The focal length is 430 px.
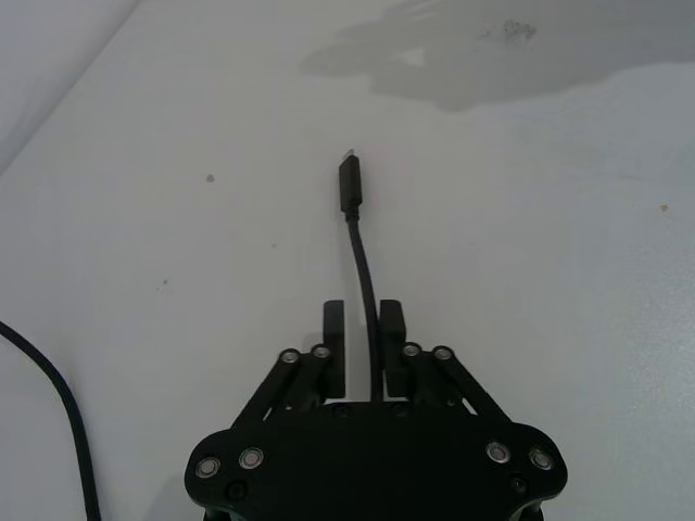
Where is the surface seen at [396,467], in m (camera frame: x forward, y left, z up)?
(0.100, -0.012, -0.048)

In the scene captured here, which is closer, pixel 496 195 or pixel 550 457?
pixel 550 457

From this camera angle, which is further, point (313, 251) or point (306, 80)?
point (306, 80)

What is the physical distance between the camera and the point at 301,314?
0.609 feet

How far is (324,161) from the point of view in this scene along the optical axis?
227mm

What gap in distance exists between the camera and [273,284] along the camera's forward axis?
0.639 ft

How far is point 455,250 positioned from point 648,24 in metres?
0.172

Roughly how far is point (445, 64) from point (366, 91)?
0.046 meters

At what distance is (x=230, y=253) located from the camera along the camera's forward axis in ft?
0.683

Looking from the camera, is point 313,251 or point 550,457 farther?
point 313,251

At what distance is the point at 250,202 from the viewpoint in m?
0.222

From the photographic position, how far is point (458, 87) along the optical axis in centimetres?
22.9

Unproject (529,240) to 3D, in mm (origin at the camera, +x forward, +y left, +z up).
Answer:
(183, -79, 9)

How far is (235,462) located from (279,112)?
0.663ft

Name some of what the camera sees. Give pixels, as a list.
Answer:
- data cable (361, 262)

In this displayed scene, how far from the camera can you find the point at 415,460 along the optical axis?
102 millimetres

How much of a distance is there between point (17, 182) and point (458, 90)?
291 millimetres

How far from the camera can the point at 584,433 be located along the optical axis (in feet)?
0.491
